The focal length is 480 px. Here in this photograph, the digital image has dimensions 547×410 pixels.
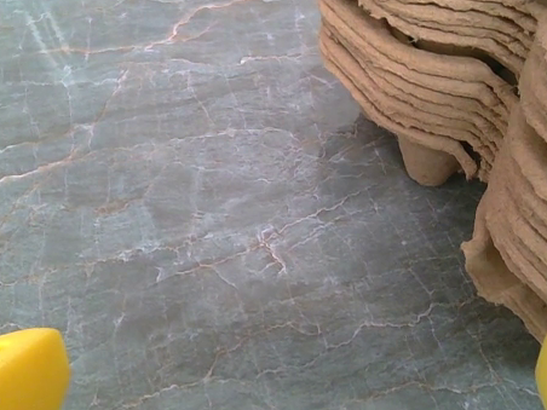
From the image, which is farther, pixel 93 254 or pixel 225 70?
pixel 225 70

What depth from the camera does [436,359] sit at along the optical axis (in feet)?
0.54

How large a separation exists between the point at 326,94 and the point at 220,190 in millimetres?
78

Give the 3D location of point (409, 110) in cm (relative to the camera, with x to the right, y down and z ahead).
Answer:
(4.6, -3.2, 15.6)

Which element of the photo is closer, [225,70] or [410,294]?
[410,294]

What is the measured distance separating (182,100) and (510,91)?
0.546ft

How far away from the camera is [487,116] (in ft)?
0.46

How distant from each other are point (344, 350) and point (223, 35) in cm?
19.5

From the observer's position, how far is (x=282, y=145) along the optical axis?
22.5cm

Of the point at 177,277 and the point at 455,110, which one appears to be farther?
the point at 177,277

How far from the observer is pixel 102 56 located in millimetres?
274

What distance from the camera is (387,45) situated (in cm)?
14.8

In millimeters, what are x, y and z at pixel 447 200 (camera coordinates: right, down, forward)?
(75, -2, 202)

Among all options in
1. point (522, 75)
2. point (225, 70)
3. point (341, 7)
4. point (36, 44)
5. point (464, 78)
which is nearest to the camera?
point (522, 75)

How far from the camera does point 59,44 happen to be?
0.28 m

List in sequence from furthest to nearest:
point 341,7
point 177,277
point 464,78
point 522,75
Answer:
point 177,277
point 341,7
point 464,78
point 522,75

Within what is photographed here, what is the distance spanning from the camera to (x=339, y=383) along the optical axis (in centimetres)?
16.2

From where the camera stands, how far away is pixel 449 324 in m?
0.17

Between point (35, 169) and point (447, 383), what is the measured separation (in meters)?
0.20

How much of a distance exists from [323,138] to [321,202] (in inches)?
1.48

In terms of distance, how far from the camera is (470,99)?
0.460ft

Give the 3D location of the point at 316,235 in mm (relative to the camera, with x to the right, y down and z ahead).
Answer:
(18, 12, 196)

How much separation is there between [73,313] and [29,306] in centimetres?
1.8
